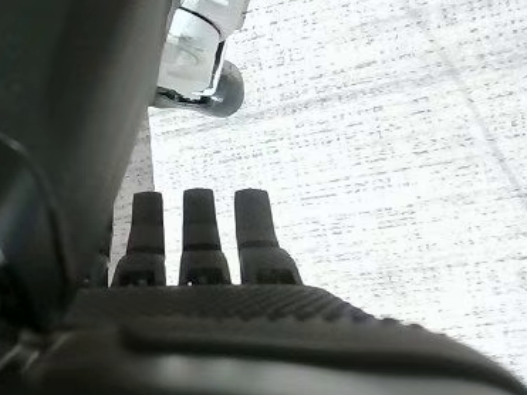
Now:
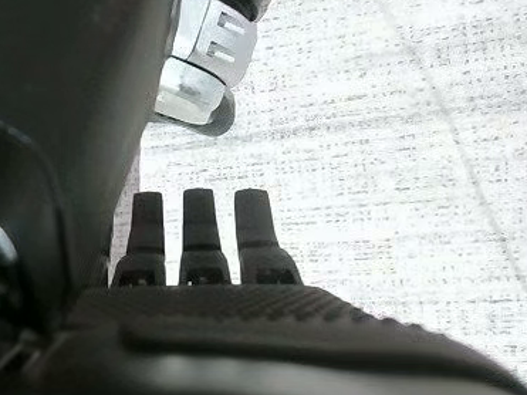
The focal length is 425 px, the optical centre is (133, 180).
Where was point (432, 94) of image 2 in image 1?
[442, 55]
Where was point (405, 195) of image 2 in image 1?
[424, 158]
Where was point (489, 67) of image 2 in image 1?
[496, 23]
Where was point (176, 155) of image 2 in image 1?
[188, 139]
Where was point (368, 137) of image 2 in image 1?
[381, 103]
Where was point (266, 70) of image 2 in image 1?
[272, 45]
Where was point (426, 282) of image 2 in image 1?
[453, 244]
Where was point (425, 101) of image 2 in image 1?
[435, 62]
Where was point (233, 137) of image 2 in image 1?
[244, 115]
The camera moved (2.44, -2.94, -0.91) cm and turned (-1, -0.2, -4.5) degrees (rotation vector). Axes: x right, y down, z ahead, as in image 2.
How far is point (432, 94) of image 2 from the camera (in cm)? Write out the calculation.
Same point in image 1: (442, 55)
Lens distortion: small
With the camera's turn undone = (442, 55) rotated by (1, 0.2, 4.5) degrees = (455, 72)
Shift in x = 455 - 432 = 23 px
Pixels from centre = 455 - 133 = 322 px
Depth = (focal length * move right - pixels from centre * move ahead) / shift = (425 * 2.44 - 322 * (-0.91)) / 23 = (1037 - (-293.02)) / 23 = 1330.02 / 23 = 57.8 cm
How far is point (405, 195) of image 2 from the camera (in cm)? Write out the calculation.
Same point in image 1: (424, 158)
Lens distortion: small
With the camera's turn undone = (424, 158) rotated by (1, 0.2, 4.5) degrees = (427, 174)
Shift in x = 427 - 405 = 22 px
Pixels from centre = 427 - 133 = 294 px
Depth = (focal length * move right - pixels from centre * move ahead) / shift = (425 * 2.44 - 294 * (-0.91)) / 22 = (1037 - (-267.54)) / 22 = 1304.54 / 22 = 59.3 cm
